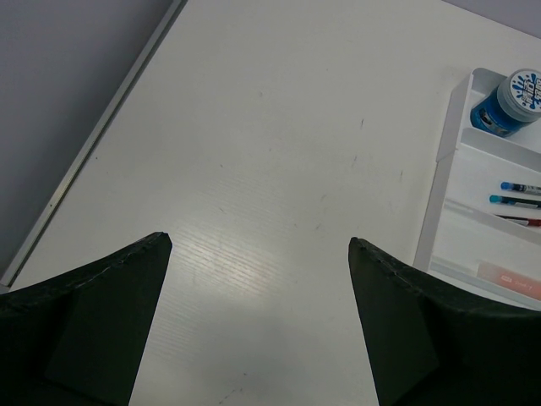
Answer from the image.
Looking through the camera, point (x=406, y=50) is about 48.6 centimeters away.
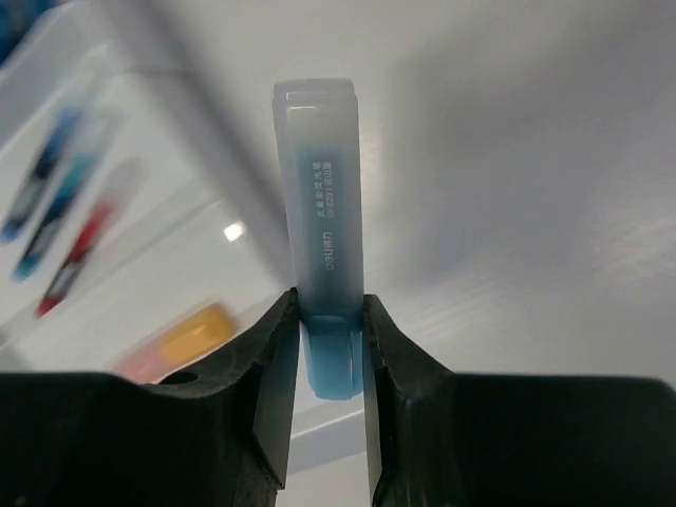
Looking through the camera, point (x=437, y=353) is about 24.0 centimeters away.
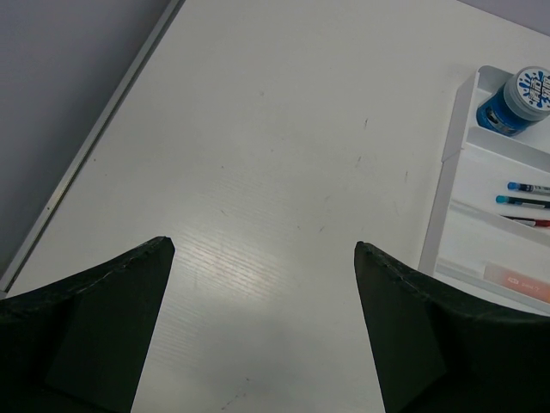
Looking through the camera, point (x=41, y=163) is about 37.9 centimeters away.
